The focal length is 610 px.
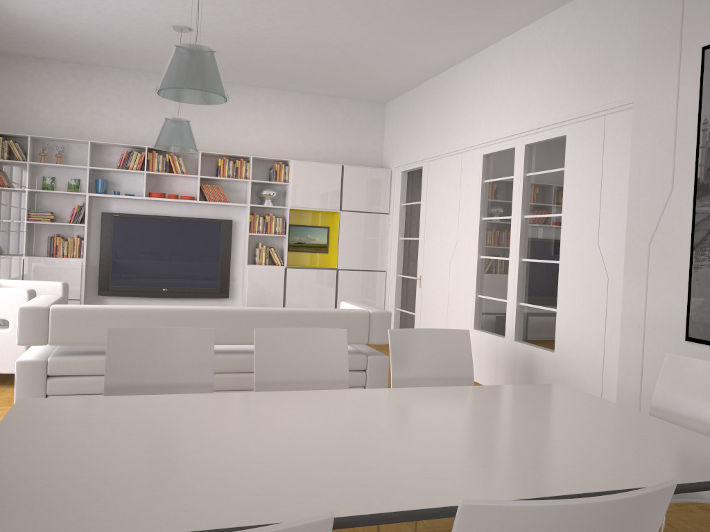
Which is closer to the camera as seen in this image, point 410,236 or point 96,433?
point 96,433

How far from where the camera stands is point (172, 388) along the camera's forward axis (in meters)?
2.81

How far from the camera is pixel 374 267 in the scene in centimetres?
882

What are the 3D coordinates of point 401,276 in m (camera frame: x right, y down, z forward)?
(0.63, 0.32, 8.46)

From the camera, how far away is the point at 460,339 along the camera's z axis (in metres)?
3.33

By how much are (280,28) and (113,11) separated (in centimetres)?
161

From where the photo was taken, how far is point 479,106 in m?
6.57

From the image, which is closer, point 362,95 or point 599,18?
point 599,18

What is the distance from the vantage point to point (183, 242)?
26.9 feet

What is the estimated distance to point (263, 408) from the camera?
232cm

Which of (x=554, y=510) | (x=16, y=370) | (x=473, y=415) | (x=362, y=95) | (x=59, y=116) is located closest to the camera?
(x=554, y=510)

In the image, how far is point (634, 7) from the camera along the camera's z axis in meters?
4.49

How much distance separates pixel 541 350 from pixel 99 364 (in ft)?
11.7

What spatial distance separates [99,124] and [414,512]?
7703 millimetres

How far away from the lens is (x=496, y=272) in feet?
20.3

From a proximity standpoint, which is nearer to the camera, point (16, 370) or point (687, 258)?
point (687, 258)

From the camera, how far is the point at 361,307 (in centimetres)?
503

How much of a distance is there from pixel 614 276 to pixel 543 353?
108cm

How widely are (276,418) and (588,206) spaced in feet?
11.6

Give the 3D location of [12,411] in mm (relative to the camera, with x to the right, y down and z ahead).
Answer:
(-1179, 547, 2119)

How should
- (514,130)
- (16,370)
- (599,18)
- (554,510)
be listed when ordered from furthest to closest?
(514,130) → (599,18) → (16,370) → (554,510)

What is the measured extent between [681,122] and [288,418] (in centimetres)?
313

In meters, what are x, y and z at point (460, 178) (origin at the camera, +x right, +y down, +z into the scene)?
(1.19, -0.84, 6.90)
